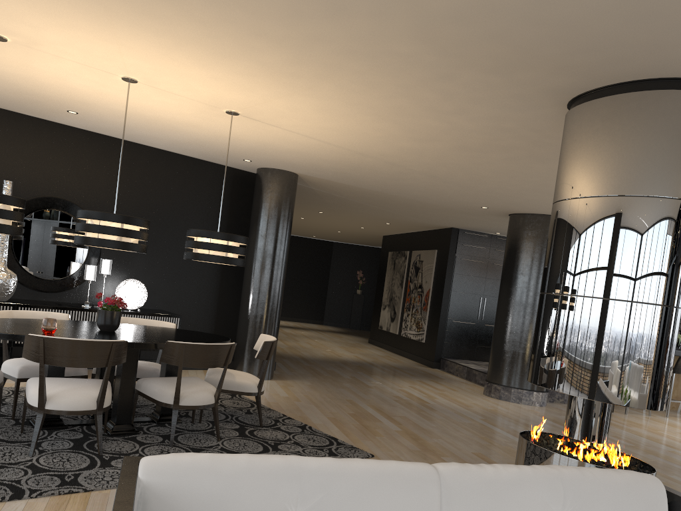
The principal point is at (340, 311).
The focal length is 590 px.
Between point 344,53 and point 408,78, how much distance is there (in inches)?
19.3

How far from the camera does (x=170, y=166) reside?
7.29 meters

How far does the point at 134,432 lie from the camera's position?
454cm

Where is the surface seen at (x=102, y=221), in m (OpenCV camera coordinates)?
(-1.79, -0.67, 4.41)

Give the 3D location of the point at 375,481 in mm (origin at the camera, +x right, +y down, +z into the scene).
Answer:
(112, 543, 1881)

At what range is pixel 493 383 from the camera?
8695 millimetres

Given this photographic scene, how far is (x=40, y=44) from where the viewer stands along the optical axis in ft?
13.2

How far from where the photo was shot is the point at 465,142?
512 cm

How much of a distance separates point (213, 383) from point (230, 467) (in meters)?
3.42

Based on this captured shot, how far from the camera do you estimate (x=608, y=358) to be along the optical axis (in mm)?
3357

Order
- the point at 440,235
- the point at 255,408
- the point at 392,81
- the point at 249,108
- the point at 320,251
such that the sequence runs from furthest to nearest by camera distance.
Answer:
1. the point at 320,251
2. the point at 440,235
3. the point at 255,408
4. the point at 249,108
5. the point at 392,81

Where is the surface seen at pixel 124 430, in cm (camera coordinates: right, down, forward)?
(-166, 91, 451)

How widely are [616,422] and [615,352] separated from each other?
5.26m

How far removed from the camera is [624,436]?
7093 mm

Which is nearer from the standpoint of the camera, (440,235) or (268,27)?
(268,27)

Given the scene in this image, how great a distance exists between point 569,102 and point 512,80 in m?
0.49

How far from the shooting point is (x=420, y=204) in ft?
29.3

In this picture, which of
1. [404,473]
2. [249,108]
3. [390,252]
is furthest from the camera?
[390,252]

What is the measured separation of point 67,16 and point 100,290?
3963 mm

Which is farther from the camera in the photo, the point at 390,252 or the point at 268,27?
the point at 390,252

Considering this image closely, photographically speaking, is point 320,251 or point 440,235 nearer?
point 440,235

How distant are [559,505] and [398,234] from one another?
11978 mm

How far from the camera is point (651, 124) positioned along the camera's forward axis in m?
3.28
